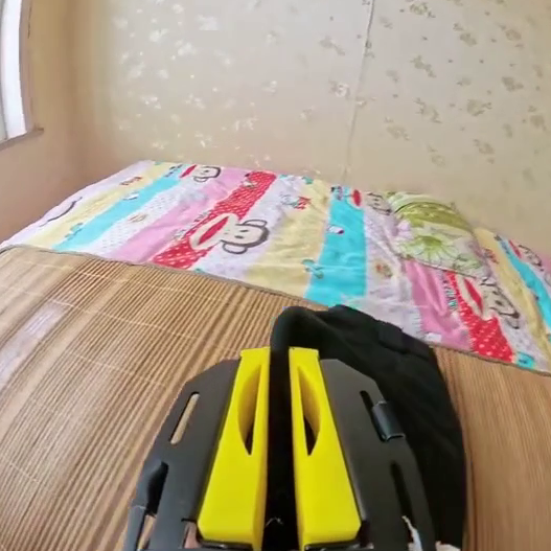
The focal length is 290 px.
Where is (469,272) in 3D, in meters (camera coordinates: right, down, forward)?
(0.501, -0.035, 0.670)

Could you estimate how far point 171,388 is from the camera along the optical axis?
28.8 centimetres

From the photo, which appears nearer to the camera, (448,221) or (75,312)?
(75,312)

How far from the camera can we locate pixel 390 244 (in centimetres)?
74.7

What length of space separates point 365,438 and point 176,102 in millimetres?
1402

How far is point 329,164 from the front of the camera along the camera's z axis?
112.1 cm

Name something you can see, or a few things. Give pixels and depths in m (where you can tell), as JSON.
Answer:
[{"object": "colourful patchwork sheet", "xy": [320, 233], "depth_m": 0.722}, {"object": "mat", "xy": [90, 369], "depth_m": 0.296}, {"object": "pants", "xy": [394, 400]}]

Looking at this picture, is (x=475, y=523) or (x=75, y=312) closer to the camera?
(x=475, y=523)

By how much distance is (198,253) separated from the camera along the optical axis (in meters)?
0.56

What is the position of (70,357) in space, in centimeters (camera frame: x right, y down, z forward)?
(-26.4, 8.8, 30.9)

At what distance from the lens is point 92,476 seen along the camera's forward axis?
189 mm

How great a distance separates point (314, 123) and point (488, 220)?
0.78 m

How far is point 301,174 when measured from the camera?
116.2 cm

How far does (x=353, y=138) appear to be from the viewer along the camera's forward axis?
3.462ft

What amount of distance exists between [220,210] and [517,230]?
116.8cm

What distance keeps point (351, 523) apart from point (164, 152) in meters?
1.44

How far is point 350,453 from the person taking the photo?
6.5 cm

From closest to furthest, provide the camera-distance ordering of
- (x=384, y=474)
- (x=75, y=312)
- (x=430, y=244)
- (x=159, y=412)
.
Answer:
(x=384, y=474), (x=159, y=412), (x=75, y=312), (x=430, y=244)
